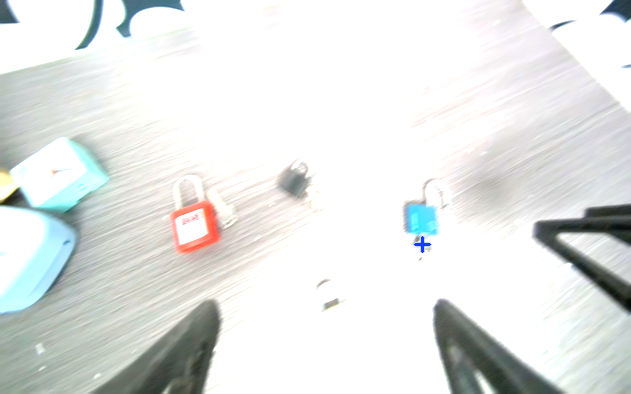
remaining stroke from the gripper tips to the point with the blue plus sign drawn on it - 15.4 centimeters
